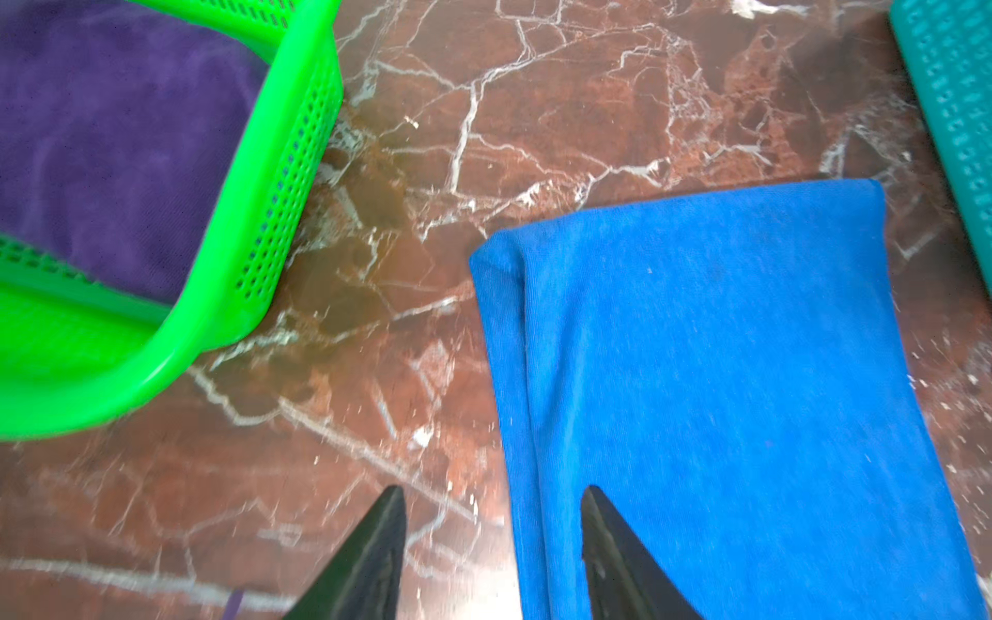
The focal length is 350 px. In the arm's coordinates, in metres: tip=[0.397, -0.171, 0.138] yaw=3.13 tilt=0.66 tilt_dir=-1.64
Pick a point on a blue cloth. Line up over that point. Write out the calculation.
Blue cloth: at (697, 360)
Where the gripper would land: (480, 435)
Gap right in the image ≈ 0.147 m
Gap up in the image ≈ 0.044 m
Image right, in the arm's axes = (cos(yaw), sin(yaw)) = (cos(3.13), sin(3.13)) = (-1.000, 0.012)
Image up, in the arm's axes = (-sin(yaw), cos(yaw)) = (-0.012, -1.000)
Move = gap right × image right + gap up × image up = 0.147 × (-1.000, 0.012) + 0.044 × (-0.012, -1.000) = (-0.148, -0.042) m
New position = tip + move = (0.397, -0.171) + (-0.148, -0.042) = (0.249, -0.213) m
Length of the move = √((-0.148)² + (-0.042)²) = 0.154 m
Already lined up (within 0.02 m)? 0.154 ≥ 0.02, so no
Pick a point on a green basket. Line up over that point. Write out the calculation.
Green basket: at (94, 347)
Where the gripper would land: (480, 435)
Gap right in the image ≈ -0.201 m
Gap up in the image ≈ 0.049 m
Image right, in the arm's axes = (cos(yaw), sin(yaw)) = (cos(3.13), sin(3.13)) = (-1.000, 0.012)
Image up, in the arm's axes = (-sin(yaw), cos(yaw)) = (-0.012, -1.000)
Move = gap right × image right + gap up × image up = -0.201 × (-1.000, 0.012) + 0.049 × (-0.012, -1.000) = (0.200, -0.051) m
New position = tip + move = (0.397, -0.171) + (0.200, -0.051) = (0.597, -0.222) m
Length of the move = √(0.200² + (-0.051)²) = 0.206 m
Already lined up (within 0.02 m)? 0.206 ≥ 0.02, so no
